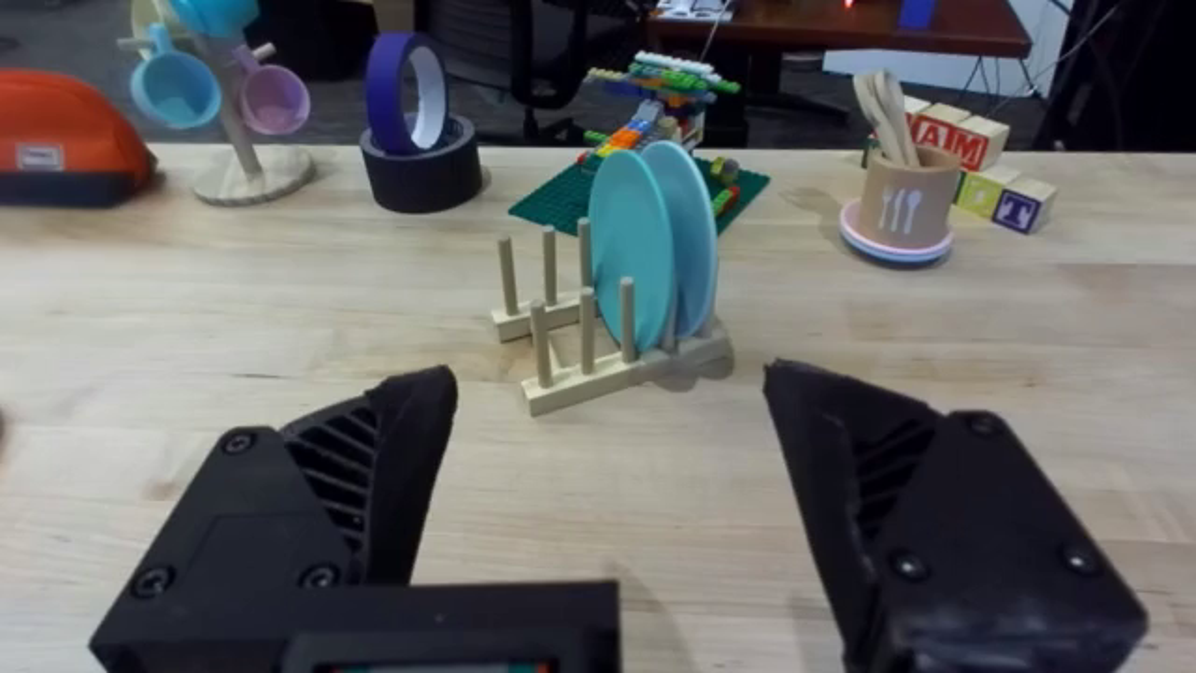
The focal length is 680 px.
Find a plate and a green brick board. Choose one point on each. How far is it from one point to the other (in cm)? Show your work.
Plate: pixel (628, 215), depth: about 37.8 cm
Green brick board: pixel (554, 204), depth: about 55.8 cm
Difference across the image: about 6.7 cm
Depth difference = 55.8 - 37.8 = 18.0 cm
Total distance = sqrt(difference across the image^2 + depth difference^2) = sqrt(6.7^2 + 18.0^2) = 19.2 cm
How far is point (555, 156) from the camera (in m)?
0.628
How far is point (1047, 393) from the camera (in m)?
0.390
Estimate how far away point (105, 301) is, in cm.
47.3
